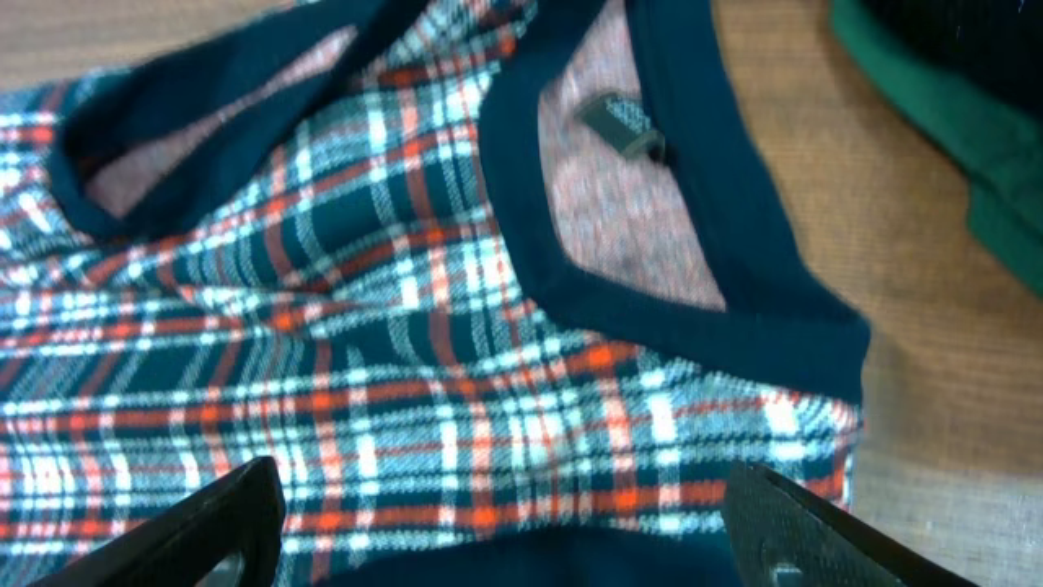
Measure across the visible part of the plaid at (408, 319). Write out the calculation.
Physical size ≈ 16.4 cm
Endpoints: (379, 59), (434, 545)
Apparent size = √((434 - 379)² + (545 - 59)²) = 489 px
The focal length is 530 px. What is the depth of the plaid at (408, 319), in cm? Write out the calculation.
Depth = focal length · physical size / apparent size = 530 · 16.4 / 489 = 17.8 cm
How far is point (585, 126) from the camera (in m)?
0.182
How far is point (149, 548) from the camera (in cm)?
6.0
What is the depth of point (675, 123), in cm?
17.2
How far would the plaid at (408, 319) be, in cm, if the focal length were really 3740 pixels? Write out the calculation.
Depth = focal length · physical size / apparent size = 3740 · 16.4 / 489 = 125.4 cm
